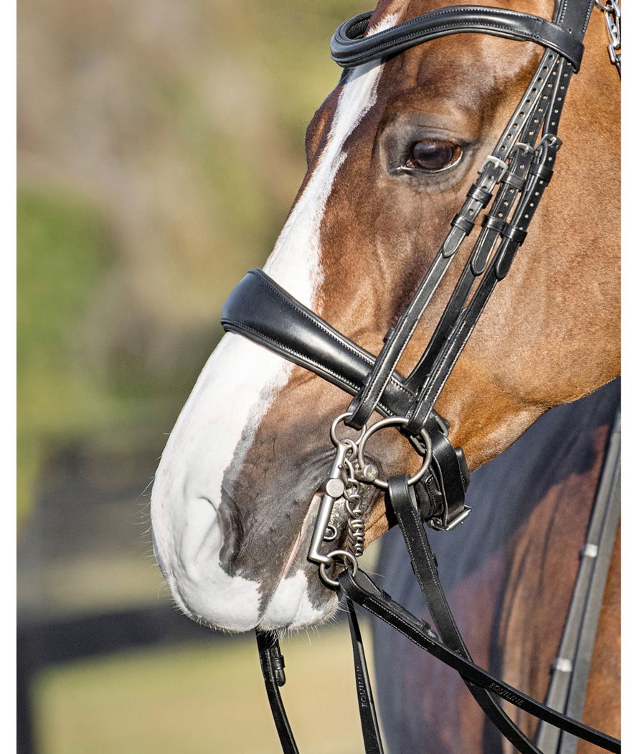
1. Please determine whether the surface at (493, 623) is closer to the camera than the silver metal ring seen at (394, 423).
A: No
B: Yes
A: No
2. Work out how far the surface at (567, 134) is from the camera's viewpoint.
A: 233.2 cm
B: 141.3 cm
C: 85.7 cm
C: 85.7 cm
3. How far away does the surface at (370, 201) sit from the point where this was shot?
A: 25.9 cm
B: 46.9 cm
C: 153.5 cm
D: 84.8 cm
D: 84.8 cm
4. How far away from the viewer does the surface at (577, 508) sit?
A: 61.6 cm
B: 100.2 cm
B: 100.2 cm
